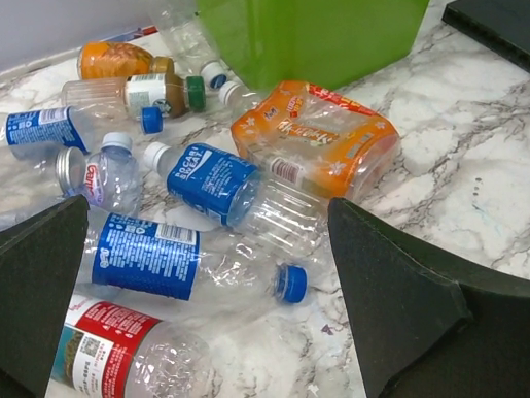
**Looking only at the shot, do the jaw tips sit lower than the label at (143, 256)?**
no

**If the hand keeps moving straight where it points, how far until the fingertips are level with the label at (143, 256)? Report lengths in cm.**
about 5.5 cm

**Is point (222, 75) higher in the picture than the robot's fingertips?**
yes

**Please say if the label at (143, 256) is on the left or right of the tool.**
left

